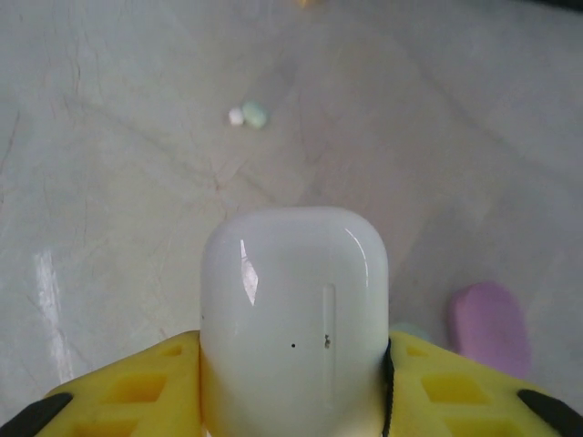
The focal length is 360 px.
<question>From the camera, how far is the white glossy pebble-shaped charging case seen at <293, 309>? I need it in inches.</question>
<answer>3 in</answer>
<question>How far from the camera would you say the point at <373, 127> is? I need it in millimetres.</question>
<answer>280 mm</answer>
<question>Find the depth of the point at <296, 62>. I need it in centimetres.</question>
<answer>29 cm</answer>
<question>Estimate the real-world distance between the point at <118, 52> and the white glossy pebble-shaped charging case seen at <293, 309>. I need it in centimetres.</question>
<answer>27 cm</answer>
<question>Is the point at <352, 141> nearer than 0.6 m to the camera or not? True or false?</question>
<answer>True</answer>
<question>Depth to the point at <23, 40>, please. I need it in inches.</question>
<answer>10 in</answer>
